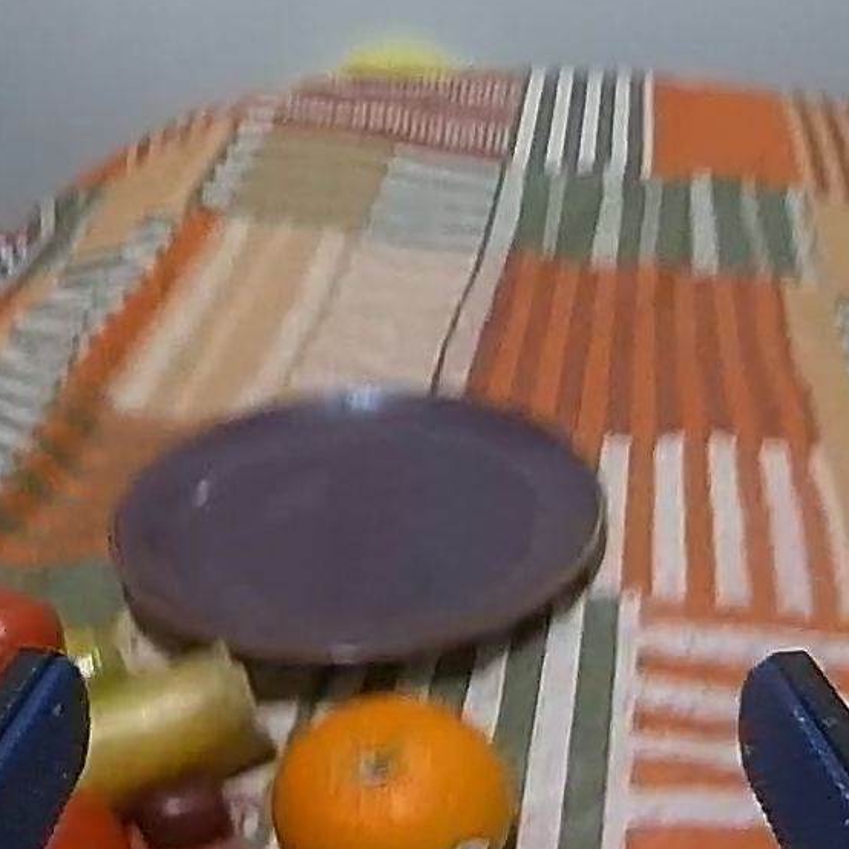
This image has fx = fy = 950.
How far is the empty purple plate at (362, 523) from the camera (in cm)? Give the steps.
Physical span ≈ 19.3 cm
Edge pixels: (111, 542), (603, 512)
Apparent span = √((603 - 111)² + (542 - 512)²) = 493 px
Depth = focal length × physical span / apparent span = 950 × 19.3 / 493 = 37.2 cm
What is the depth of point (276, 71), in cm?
144.5
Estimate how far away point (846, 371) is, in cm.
47.5
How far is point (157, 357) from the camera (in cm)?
52.0
